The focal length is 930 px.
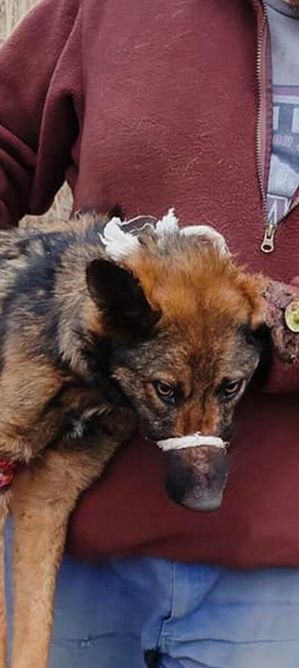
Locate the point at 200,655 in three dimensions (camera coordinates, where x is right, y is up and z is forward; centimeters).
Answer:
(12, -74, 206)

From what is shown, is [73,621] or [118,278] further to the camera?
[73,621]

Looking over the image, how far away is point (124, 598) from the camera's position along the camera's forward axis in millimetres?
2243

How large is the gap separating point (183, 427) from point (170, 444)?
1.9 inches

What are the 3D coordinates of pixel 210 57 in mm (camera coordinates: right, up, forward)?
(137, 611, 2152)

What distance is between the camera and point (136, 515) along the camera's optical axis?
2.12m

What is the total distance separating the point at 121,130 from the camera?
215 centimetres

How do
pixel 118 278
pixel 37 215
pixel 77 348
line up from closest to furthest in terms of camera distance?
pixel 118 278, pixel 77 348, pixel 37 215

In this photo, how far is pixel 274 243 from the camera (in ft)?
6.84

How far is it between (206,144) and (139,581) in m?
1.02

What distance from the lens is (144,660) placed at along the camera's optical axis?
229 centimetres

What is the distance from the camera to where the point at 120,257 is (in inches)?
82.4

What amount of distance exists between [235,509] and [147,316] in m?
0.46

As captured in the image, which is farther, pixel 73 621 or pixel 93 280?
pixel 73 621

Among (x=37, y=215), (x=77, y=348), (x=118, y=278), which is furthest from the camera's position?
(x=37, y=215)

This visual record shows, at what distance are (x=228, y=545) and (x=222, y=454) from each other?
25 centimetres

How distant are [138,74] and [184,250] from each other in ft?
1.43

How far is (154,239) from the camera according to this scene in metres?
2.10

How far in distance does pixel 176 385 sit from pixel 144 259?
29cm

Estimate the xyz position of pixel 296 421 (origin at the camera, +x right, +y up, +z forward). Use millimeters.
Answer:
(327, -194, 2038)

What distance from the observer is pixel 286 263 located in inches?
82.3

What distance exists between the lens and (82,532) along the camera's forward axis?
222cm
